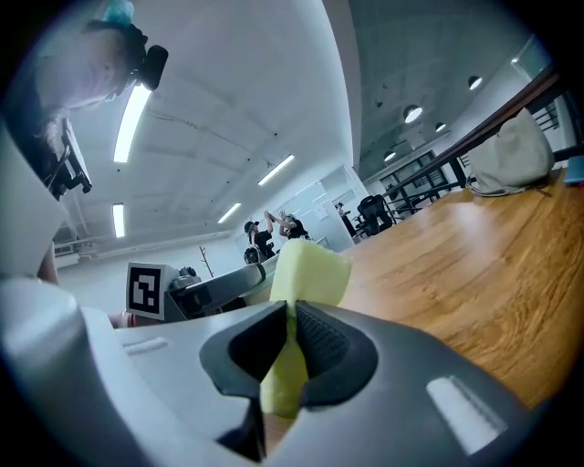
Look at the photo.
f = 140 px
camera-to-point x=392, y=138 distance: 4.23 m
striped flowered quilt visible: no
yellow cloth visible: yes
